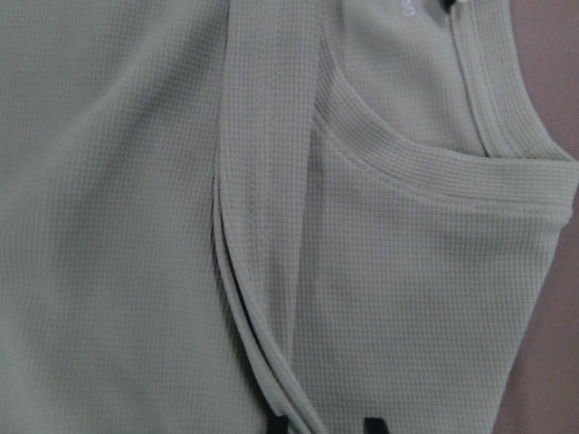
From the camera's point of view, is point column 208, row 190 more than 5.5 inches away? Reply YES or NO.
YES.
From point column 494, row 178, how far is point column 316, row 244? No need to be exact. Say it as you would aloud.
Three inches.
Estimate the camera's range to point column 123, row 298. No need to be exact. Say it as you would aloud.
Seven inches.
How far does point column 528, row 44 lie from the point of view of this shot? No need to be exact. Say it as you would aloud.
Seven inches.
Along the viewing direction, how far away is point column 494, row 178? No need to be exact. Say it as you would aloud.
Seven inches.
